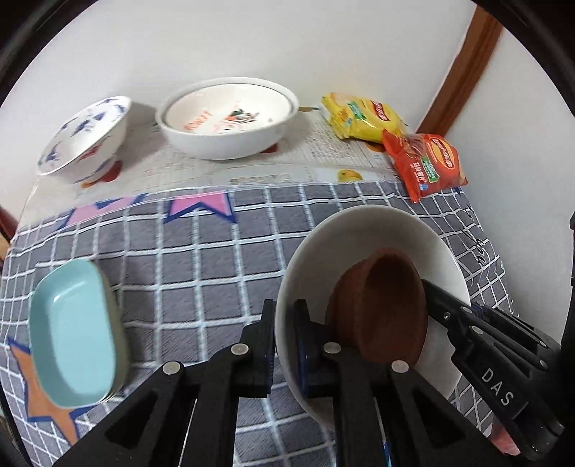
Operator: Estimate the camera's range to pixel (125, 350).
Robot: Roughly 14.3 cm from the viewpoint.
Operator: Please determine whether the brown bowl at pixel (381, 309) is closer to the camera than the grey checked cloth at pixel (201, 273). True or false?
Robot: true
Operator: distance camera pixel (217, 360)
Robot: About 6.8 cm from the camera.
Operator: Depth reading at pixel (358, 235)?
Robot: 12.8 cm or so.
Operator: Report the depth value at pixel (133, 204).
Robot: Pixel (133, 204) sits about 21.0 cm away.
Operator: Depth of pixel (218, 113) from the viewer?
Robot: Roughly 30.7 cm from the viewpoint.
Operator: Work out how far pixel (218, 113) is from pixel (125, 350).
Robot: 35.7 cm
